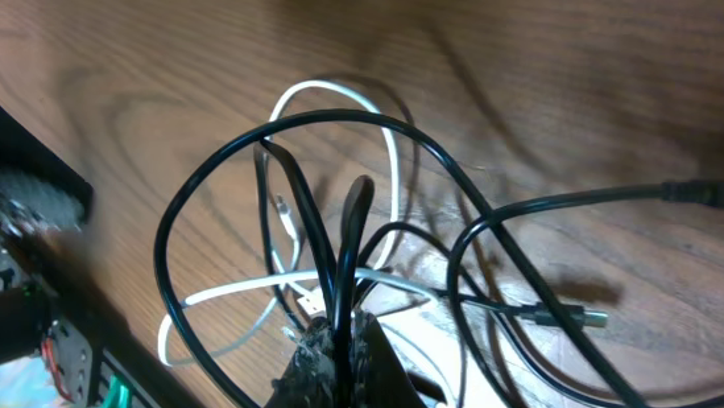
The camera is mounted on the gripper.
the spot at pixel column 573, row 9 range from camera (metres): 0.158
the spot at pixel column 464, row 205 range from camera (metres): 0.185
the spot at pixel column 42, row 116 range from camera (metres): 0.386
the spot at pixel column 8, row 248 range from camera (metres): 0.397
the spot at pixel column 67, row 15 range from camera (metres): 0.345
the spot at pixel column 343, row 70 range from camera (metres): 0.210
